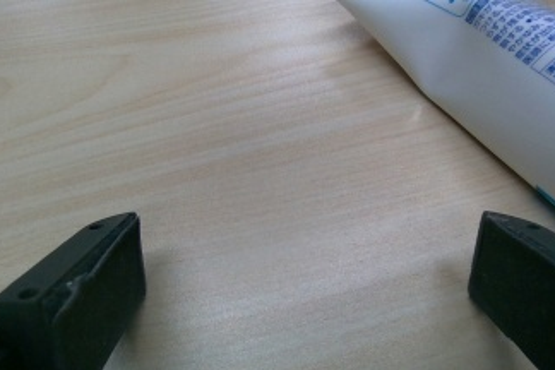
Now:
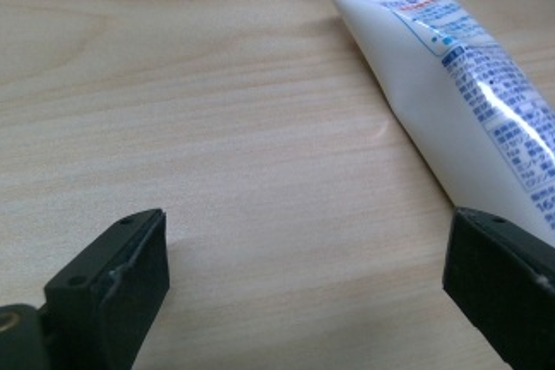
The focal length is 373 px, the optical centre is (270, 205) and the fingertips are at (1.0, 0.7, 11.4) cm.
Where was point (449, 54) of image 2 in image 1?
[472, 9]
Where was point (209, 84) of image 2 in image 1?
[226, 96]
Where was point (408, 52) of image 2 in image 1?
[426, 21]
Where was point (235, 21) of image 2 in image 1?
[248, 41]
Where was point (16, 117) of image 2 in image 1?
[42, 146]
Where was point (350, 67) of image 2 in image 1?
[371, 62]
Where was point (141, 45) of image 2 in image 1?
[159, 72]
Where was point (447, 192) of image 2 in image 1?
[511, 167]
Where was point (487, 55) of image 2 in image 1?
[517, 0]
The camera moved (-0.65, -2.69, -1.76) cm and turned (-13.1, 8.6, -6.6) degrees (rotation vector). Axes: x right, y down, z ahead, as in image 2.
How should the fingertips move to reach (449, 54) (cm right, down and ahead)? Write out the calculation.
In image 1: (472, 9)
Lens distortion: small
Corrected for the turn = (472, 9) rotated by (13.1, -8.6, 6.6) degrees = (456, -70)
Parallax in y = -70 - 54 = -124 px
Pixels from centre = -70 - 205 = -275 px
Depth = (focal length × move down - pixels from centre × move ahead) / parallax = (373 × (-2.69) - (-275) × (-1.76)) / (-124) = (-1003.37 - 484) / (-124) = -1487.37 / (-124) = 12.0 cm
Right of the camera = (x - centre x) × depth / focal length = (449 - 270) × 12.0 / 373 = 5.8 cm
Down from the camera = (y - centre y) × depth / focal length = (54 - 205) × 12.0 / 373 = -4.9 cm
Offset = (right, down, depth) - fingertips = (5.8, -4.9, 12.0) - (1.0, 0.7, 11.4) = (4.8, -5.6, 0.6) cm
If I closed now, would that point be between the fingertips? no
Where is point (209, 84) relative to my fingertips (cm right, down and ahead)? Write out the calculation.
In image 1: (226, 96)
Lens distortion: small
Corrected for the turn = (226, 96) rotated by (13.1, -8.6, 6.6) degrees = (180, -19)
Parallax in y = -19 - 84 = -103 px
Pixels from centre = -19 - 205 = -224 px
Depth = (focal length × move down - pixels from centre × move ahead) / parallax = (373 × (-2.69) - (-224) × (-1.76)) / (-103) = (-1003.37 - 394.24) / (-103) = -1397.61 / (-103) = 13.6 cm
Right of the camera = (x - centre x) × depth / focal length = (209 - 270) × 13.6 / 373 = -2.2 cm
Down from the camera = (y - centre y) × depth / focal length = (84 - 205) × 13.6 / 373 = -4.4 cm
Offset = (right, down, depth) - fingertips = (-2.2, -4.4, 13.6) - (1.0, 0.7, 11.4) = (-3.2, -5.1, 2.2) cm
If I closed now, would that point be between the fingertips? no
